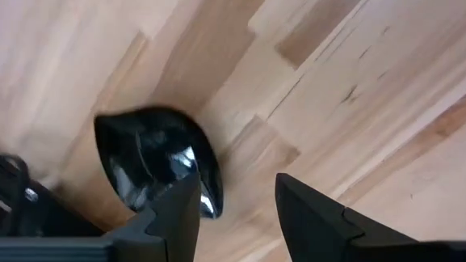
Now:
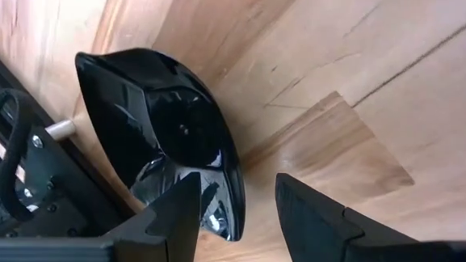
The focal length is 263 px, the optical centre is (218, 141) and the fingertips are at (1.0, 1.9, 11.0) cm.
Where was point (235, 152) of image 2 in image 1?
[212, 158]
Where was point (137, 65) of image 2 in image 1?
[146, 118]
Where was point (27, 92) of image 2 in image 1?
[13, 158]
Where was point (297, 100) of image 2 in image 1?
[235, 128]
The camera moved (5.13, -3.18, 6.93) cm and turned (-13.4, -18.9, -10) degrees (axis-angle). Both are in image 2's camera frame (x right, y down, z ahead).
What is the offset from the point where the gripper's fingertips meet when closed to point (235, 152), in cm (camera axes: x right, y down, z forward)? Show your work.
Same point in image 1: (212, 158)
Lens distortion: small
Without the rotation = (212, 158) rotated by (13.4, 18.9, 10) degrees = (304, 102)
Shift in x = 304 - 235 = 69 px
Pixels from centre = 304 - 218 = 86 px
Depth = (focal length · move right - pixels from centre · move ahead) / shift = (263 · 5.13 - 86 · 6.93) / 69 = (1349.19 - 595.98) / 69 = 753.21 / 69 = 10.9 cm
Right of the camera = (x - centre x) · depth / focal length = (235 - 218) · 10.9 / 263 = 0.7 cm
Down from the camera = (y - centre y) · depth / focal length = (152 - 141) · 10.9 / 263 = 0.5 cm
From the fingertips = (right, down, depth) - fingertips = (0.7, 0.5, 10.9) - (1.0, 1.9, 11.0) = (-0.3, -1.4, -0.1) cm
Between the fingers? maybe
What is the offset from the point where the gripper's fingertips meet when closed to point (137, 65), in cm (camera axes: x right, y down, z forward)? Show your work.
Same point in image 1: (146, 118)
Lens distortion: small
Without the rotation = (146, 118) rotated by (13.4, 18.9, 10) degrees = (244, 50)
Shift in x = 244 - 137 = 107 px
Pixels from centre = 244 - 218 = 26 px
Depth = (focal length · move right - pixels from centre · move ahead) / shift = (263 · 5.13 - 26 · 6.93) / 107 = (1349.19 - 180.18) / 107 = 1169.01 / 107 = 10.9 cm
Right of the camera = (x - centre x) · depth / focal length = (137 - 218) · 10.9 / 263 = -3.4 cm
Down from the camera = (y - centre y) · depth / focal length = (65 - 141) · 10.9 / 263 = -3.1 cm
From the fingertips = (right, down, depth) - fingertips = (-3.4, -3.1, 10.9) - (1.0, 1.9, 11.0) = (-4.4, -5.0, -0.1) cm
Between the fingers? no
